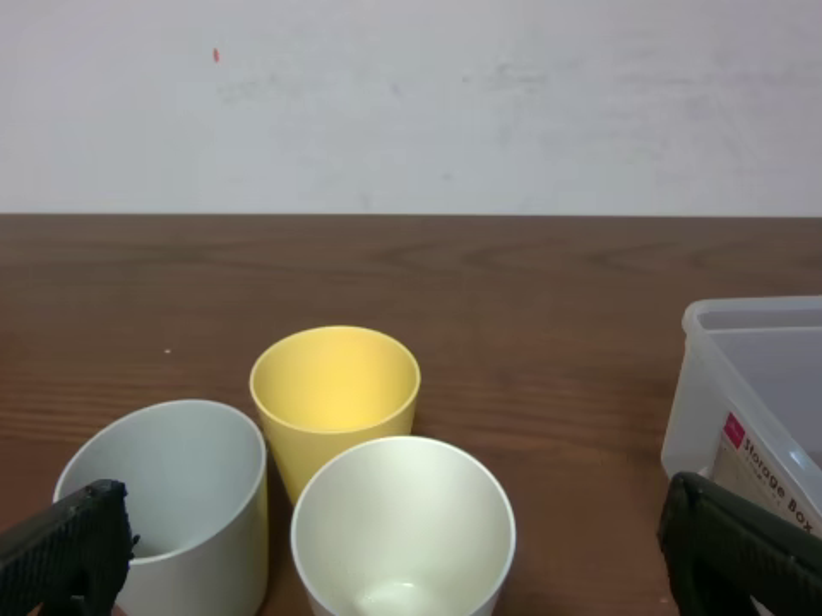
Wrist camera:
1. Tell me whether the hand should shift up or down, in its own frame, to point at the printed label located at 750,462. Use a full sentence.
For pointing at the printed label located at 750,462, the required vertical shift in the gripper frame is down.
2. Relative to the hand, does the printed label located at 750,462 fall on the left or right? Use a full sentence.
Compared with the jaws, the printed label located at 750,462 is off to the right.
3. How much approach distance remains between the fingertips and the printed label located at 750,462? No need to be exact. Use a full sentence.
In the pointing direction, the distance still to close between the jaws and the printed label located at 750,462 is 4 inches.
